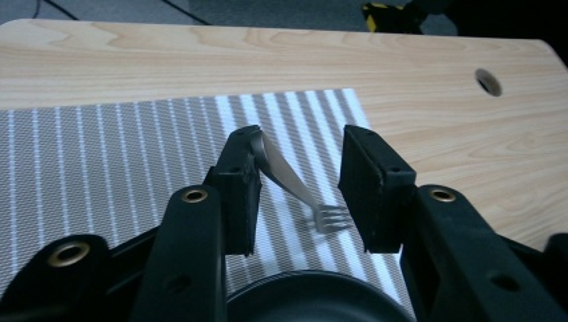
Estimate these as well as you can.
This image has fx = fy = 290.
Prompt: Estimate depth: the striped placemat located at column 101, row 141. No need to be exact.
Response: 21 centimetres

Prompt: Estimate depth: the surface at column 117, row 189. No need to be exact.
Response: 20 centimetres

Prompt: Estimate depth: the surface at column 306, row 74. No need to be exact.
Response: 30 centimetres

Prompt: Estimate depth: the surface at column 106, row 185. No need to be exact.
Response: 20 centimetres

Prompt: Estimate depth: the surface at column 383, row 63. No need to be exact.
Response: 35 centimetres

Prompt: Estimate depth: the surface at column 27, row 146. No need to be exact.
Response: 19 centimetres

